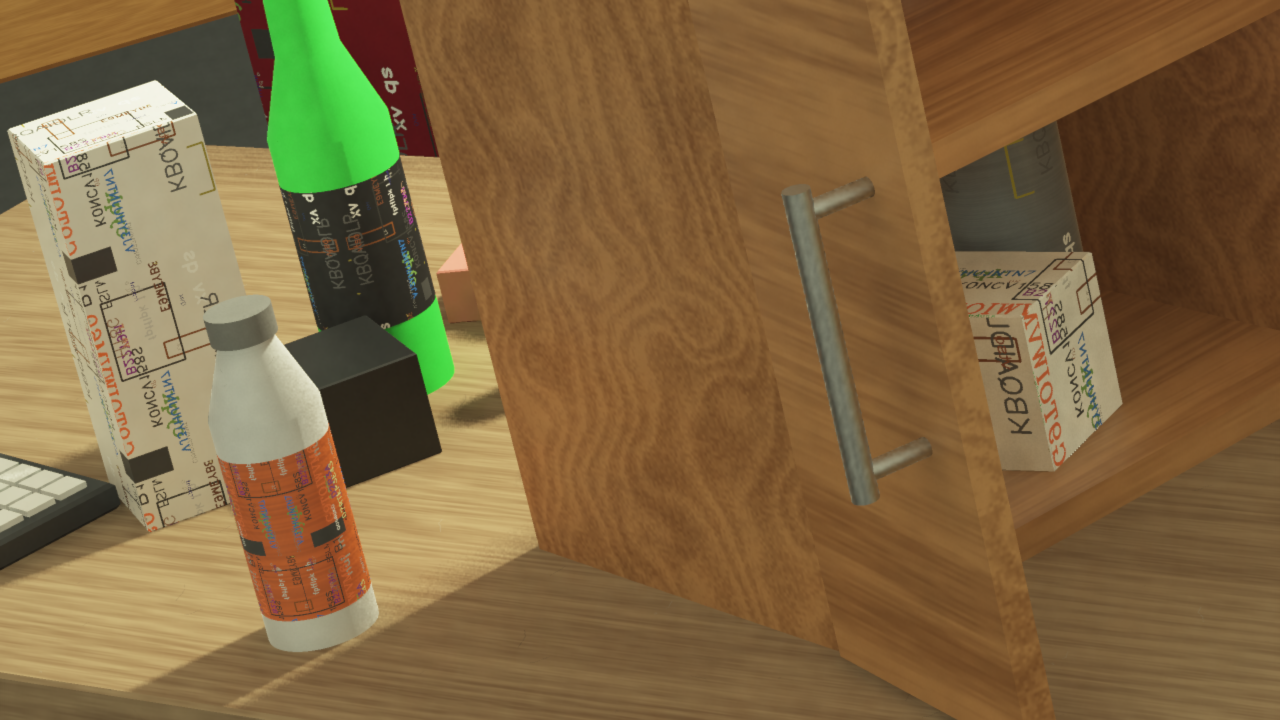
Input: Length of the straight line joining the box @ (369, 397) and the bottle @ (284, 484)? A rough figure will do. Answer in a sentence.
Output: The estimated distance from the bottle @ (284, 484) to the box @ (369, 397) is 0.2m.
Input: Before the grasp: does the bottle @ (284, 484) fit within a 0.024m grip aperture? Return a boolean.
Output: false
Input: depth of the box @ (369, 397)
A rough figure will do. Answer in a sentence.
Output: Along the camera's viewing axis, the box @ (369, 397) is 2.3m out.
